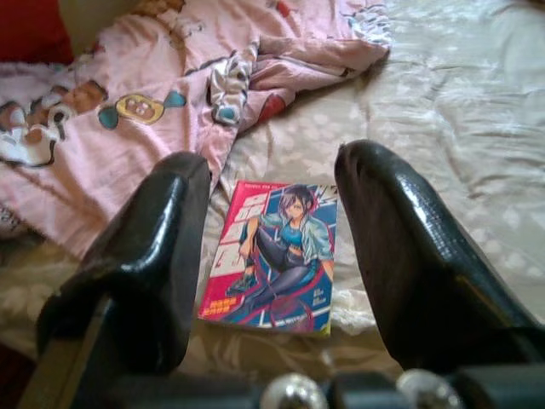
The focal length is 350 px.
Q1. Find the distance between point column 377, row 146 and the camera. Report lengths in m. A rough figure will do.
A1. 0.08 m

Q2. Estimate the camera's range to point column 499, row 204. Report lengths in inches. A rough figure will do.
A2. 19 in

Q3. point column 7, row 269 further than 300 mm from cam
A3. yes

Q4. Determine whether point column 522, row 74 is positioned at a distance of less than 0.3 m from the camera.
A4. no

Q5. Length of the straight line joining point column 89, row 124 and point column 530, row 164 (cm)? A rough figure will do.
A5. 69 cm

